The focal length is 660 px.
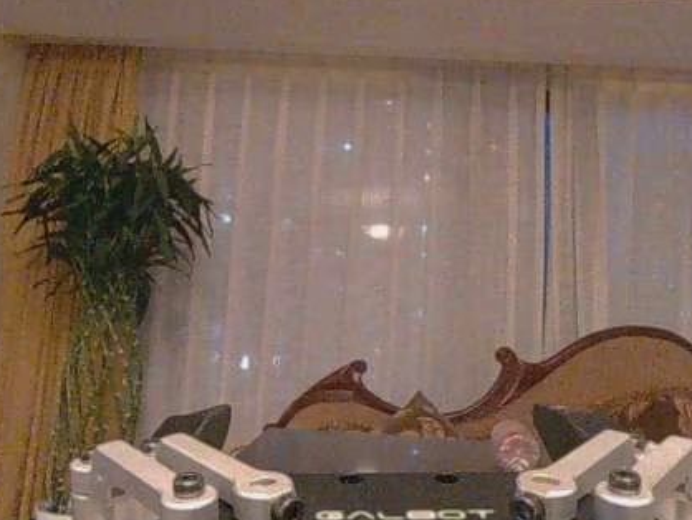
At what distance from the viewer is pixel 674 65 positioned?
119.58 inches

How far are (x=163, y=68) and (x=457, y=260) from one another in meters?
1.799

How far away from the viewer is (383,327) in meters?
3.171

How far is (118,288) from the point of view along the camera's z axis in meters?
2.466

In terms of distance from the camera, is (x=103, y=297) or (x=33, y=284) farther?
(x=33, y=284)

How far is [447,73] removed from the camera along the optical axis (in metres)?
3.310

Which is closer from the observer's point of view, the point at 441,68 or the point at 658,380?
the point at 658,380

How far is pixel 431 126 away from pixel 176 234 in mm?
1358

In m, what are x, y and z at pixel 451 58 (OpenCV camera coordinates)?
(0.503, -0.965, 3.132)

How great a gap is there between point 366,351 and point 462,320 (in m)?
0.490

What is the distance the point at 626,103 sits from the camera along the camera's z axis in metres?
3.292

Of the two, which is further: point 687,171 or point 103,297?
point 687,171

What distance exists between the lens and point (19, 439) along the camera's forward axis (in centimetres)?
300.9

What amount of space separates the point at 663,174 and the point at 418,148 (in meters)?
1.227

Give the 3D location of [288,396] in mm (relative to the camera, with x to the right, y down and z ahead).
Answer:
(-274, 654, 3123)

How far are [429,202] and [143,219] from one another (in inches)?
55.39

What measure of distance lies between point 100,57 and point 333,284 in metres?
1.625

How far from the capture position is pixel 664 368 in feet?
7.975

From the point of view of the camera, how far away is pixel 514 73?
10.829ft

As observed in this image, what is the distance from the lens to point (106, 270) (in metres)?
2.446

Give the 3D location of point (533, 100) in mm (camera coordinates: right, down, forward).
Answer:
(944, -804, 3279)
